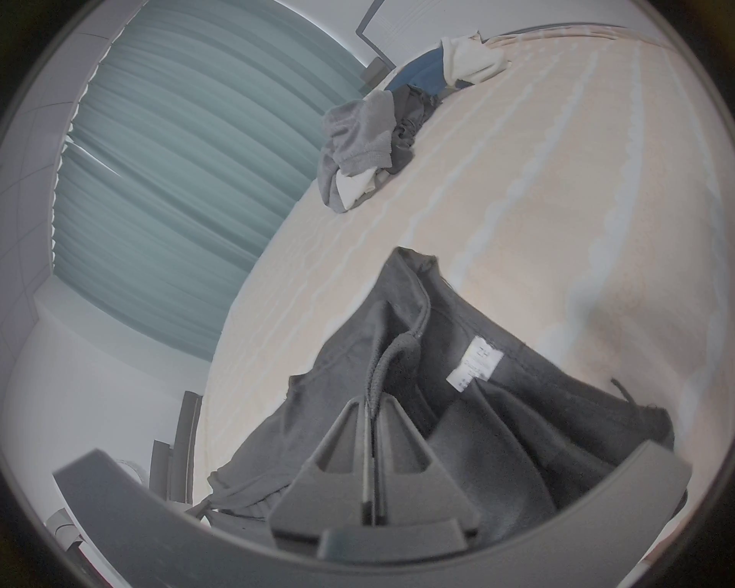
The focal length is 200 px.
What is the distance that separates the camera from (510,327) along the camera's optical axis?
0.302 ft

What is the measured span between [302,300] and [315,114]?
1.43 meters

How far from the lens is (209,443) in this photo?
0.47 meters

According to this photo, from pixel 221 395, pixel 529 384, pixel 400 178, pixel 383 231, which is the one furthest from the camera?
pixel 221 395

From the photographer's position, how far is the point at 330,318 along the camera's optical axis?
22.8cm

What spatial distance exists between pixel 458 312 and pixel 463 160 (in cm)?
17.6

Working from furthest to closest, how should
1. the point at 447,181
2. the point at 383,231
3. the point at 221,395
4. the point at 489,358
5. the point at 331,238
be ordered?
1. the point at 221,395
2. the point at 331,238
3. the point at 383,231
4. the point at 447,181
5. the point at 489,358

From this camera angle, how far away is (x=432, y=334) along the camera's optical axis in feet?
0.40

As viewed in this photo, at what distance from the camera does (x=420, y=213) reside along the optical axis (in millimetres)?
193

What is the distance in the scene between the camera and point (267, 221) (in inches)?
54.45

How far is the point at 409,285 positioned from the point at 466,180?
12.3cm

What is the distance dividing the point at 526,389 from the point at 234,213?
172.7 cm

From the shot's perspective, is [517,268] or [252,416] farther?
[252,416]

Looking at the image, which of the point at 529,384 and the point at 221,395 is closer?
the point at 529,384

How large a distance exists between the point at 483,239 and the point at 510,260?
0.03 m

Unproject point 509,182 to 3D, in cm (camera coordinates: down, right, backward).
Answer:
(-9.1, 11.6, -12.7)

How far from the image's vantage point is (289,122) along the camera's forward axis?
3.325ft

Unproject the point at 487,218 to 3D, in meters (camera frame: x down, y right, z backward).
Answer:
(-0.057, 0.091, -0.130)

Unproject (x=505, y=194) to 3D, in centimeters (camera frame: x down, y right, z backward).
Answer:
(-7.8, 10.8, -12.5)

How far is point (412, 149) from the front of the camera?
0.29m

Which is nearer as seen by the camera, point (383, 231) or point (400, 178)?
point (383, 231)

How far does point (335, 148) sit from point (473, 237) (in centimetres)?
33.0

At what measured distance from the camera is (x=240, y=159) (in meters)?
1.05
